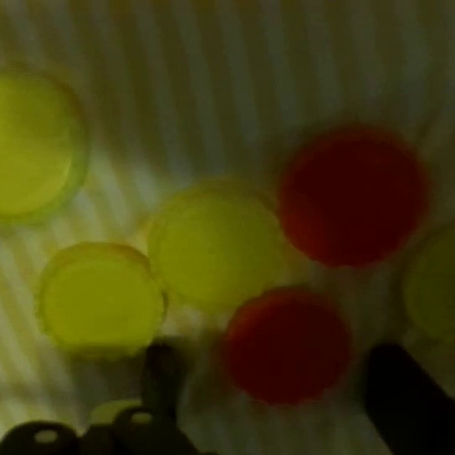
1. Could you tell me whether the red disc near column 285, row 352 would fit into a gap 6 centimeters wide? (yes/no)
Yes.
